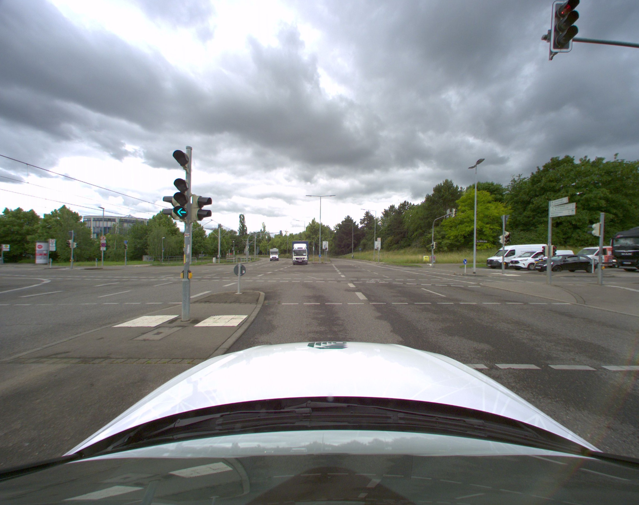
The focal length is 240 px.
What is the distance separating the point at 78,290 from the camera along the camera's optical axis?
10845mm

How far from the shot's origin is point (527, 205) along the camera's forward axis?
46257 mm

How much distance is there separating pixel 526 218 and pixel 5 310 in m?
58.7

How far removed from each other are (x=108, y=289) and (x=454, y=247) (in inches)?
1926

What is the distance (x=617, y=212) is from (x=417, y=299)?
52.4 meters

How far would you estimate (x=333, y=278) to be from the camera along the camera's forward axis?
49.4 ft

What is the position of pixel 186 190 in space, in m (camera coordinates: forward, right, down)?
(5.24, -3.00, -1.30)

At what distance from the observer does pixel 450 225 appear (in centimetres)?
4601

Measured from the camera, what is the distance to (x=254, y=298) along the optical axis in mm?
7697

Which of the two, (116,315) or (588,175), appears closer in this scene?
(116,315)

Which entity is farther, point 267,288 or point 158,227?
point 158,227

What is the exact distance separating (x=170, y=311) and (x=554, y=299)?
11594 mm

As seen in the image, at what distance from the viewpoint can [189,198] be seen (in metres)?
5.37

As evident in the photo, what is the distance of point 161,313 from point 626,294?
14.9 metres

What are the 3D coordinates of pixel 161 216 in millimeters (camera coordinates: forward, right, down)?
(59136, -40137, -8355)

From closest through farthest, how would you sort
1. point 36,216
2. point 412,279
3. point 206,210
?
point 206,210 < point 412,279 < point 36,216

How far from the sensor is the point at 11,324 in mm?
5378

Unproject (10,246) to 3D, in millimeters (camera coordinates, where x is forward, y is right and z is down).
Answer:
(40896, -53633, -800)

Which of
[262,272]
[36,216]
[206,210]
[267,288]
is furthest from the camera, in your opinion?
[36,216]

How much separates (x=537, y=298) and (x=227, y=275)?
58.7 feet

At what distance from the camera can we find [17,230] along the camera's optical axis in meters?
48.9

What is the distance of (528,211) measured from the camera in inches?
1690

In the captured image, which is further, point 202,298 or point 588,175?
point 588,175
